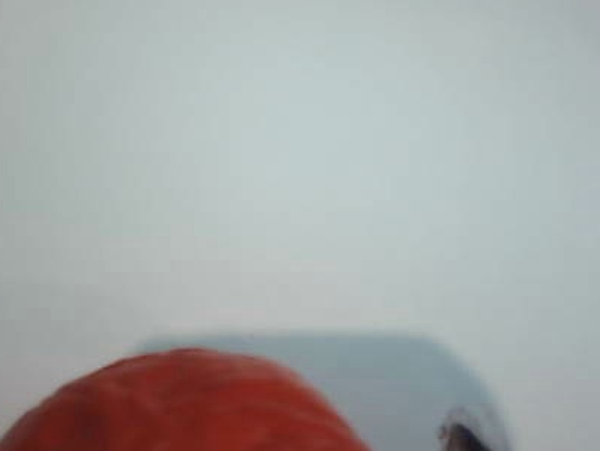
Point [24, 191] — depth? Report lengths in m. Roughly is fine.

Approx. 0.16m

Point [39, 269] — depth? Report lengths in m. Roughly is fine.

Approx. 0.16m

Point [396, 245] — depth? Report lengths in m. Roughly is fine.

Approx. 0.16m

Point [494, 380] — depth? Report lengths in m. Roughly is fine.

Approx. 0.15m

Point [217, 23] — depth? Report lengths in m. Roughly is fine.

Approx. 0.18m

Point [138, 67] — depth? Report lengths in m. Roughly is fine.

Approx. 0.18m

